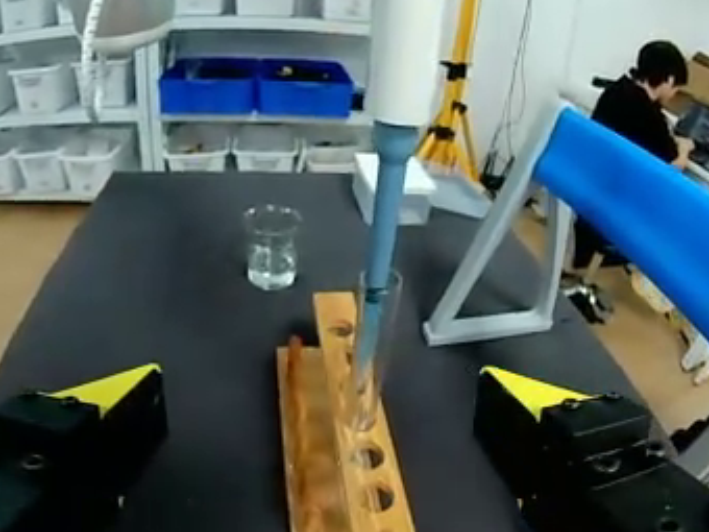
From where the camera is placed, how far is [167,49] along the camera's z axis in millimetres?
1877

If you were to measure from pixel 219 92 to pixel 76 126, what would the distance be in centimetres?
101.0

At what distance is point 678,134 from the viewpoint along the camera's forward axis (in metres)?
1.658

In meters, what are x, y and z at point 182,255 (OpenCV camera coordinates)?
(-0.226, -0.011, 0.550)

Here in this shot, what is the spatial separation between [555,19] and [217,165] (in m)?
2.223

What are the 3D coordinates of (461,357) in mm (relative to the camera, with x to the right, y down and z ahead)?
(116, 100, 459)

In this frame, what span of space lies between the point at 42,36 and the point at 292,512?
6.888 feet

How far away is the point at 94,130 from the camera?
6.465ft

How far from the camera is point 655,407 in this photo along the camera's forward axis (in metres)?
1.337

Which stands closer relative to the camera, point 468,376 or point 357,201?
point 468,376

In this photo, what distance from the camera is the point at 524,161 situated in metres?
0.365

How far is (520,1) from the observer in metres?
2.132

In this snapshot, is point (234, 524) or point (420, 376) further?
point (420, 376)

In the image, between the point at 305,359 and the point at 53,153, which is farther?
the point at 53,153

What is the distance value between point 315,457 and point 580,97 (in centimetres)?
243.1

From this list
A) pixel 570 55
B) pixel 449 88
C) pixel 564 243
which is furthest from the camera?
pixel 570 55

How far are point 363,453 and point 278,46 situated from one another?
2.328 meters

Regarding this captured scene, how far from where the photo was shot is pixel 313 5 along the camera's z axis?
1.808 m

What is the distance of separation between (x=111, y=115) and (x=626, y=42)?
128.92 inches

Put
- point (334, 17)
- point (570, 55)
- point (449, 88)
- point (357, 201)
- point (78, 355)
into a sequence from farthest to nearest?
point (570, 55)
point (449, 88)
point (334, 17)
point (357, 201)
point (78, 355)

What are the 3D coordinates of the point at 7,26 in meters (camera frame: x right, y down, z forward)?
(-1.606, -1.072, 1.333)

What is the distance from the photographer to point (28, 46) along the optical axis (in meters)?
1.724

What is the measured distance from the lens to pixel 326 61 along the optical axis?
7.277 feet
